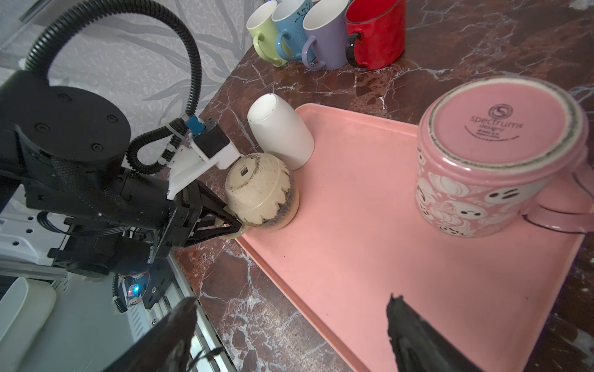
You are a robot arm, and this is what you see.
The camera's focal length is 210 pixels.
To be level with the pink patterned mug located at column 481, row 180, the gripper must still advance 0.060 m.
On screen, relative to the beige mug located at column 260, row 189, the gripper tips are lower.
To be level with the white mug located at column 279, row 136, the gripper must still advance 0.245 m.
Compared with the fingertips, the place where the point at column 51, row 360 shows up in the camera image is lower.
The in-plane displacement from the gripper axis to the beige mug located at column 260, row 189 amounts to 0.040 m left and 0.035 m down.
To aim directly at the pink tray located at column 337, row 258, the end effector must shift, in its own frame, down.
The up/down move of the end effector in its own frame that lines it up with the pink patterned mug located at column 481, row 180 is 0.032 m up.
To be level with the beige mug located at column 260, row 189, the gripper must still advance 0.177 m.
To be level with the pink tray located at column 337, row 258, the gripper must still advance 0.139 m.
